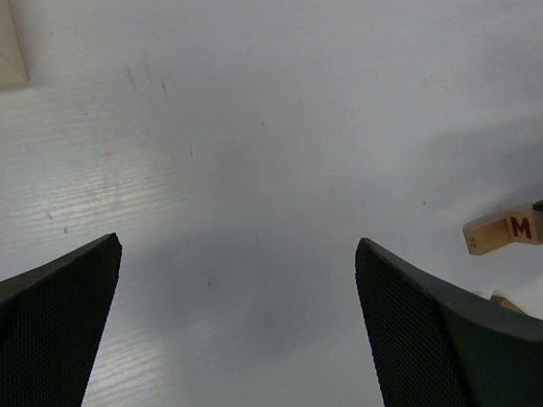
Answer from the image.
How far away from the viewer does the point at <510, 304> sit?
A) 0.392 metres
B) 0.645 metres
A)

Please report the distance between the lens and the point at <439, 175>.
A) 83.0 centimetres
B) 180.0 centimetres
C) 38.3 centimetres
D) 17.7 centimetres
C)

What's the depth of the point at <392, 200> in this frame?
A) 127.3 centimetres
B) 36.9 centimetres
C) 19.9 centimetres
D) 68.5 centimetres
B)

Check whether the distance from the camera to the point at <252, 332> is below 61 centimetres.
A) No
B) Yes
B)

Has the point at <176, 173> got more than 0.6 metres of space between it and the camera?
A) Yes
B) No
B)

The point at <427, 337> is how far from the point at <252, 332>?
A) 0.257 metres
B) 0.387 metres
A)

